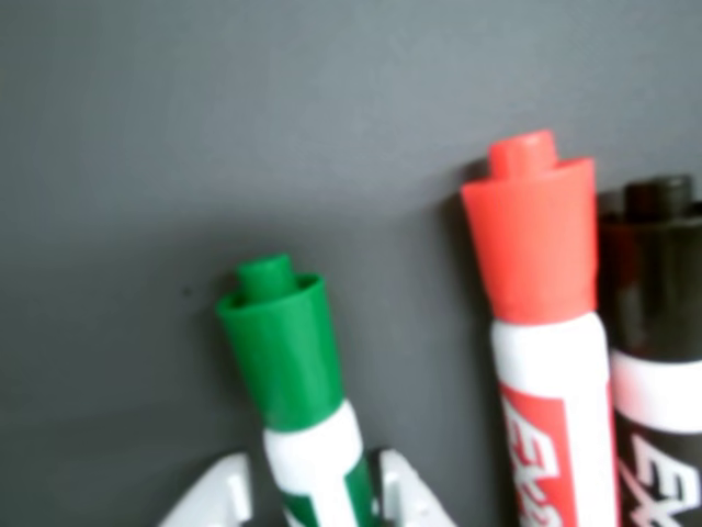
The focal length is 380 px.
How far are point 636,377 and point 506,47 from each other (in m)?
0.060

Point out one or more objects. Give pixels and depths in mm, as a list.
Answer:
- green marker (297, 385): 62 mm
- red marker (544, 351): 63 mm

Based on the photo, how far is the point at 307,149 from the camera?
67 millimetres

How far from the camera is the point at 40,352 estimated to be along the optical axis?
3.14 inches

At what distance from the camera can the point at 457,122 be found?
0.217ft

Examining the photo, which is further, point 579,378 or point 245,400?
point 245,400

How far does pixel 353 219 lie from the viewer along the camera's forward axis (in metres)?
0.071

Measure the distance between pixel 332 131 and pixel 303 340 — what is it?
0.036m

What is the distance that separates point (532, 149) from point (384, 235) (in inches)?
1.11

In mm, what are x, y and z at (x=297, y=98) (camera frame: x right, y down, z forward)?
(-9, -29, 65)

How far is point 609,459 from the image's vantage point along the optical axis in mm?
68

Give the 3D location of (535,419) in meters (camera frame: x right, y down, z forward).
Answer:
(0.033, 0.027, 0.067)

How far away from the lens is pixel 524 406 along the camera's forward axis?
68mm

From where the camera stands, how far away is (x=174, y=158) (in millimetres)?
68

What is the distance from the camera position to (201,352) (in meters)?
0.080

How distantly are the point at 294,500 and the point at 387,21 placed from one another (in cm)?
8.3
